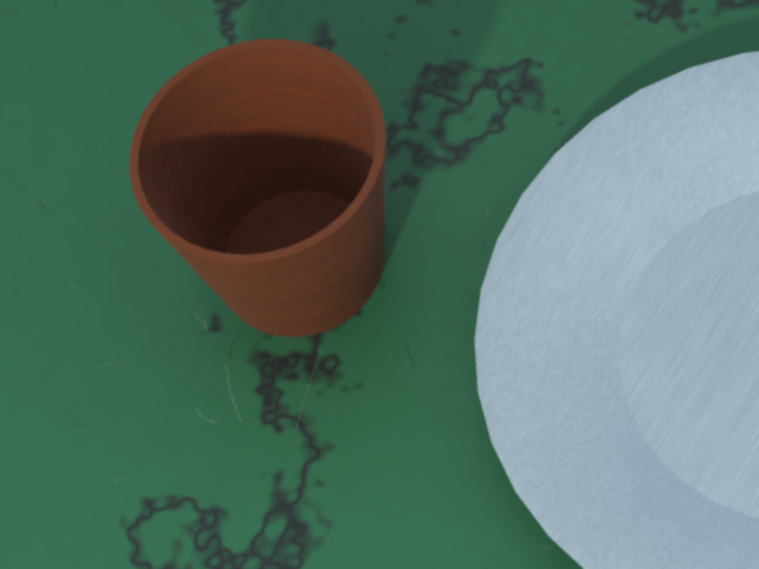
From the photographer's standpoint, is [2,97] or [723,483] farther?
[2,97]

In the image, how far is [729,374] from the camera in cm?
81.8

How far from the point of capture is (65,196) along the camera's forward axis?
2.944ft

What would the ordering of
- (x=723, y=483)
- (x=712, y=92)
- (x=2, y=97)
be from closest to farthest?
1. (x=723, y=483)
2. (x=712, y=92)
3. (x=2, y=97)

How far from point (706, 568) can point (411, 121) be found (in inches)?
8.09

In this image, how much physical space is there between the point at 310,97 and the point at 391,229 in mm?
61

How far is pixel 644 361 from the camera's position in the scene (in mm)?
825

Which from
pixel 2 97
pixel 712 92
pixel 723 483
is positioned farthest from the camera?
pixel 2 97

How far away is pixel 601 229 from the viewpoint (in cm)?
84.4

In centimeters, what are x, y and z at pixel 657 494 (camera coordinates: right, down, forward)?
(8.9, 6.8, 79.8)

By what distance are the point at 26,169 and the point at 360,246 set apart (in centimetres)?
15.7

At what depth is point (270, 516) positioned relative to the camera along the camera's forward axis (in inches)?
32.46

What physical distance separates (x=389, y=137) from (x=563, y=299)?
0.098 m

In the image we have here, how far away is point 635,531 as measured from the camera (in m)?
0.788

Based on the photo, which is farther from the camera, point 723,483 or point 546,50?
point 546,50

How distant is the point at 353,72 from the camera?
810 millimetres

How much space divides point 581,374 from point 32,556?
0.633 feet

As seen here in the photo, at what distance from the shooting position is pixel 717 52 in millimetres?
882

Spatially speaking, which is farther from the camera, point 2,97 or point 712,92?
point 2,97

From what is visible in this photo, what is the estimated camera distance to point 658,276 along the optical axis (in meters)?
0.839

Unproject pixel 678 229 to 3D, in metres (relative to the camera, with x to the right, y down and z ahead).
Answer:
(0.102, -0.019, 0.846)

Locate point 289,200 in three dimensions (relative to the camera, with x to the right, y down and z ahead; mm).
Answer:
(-32, -30, 877)
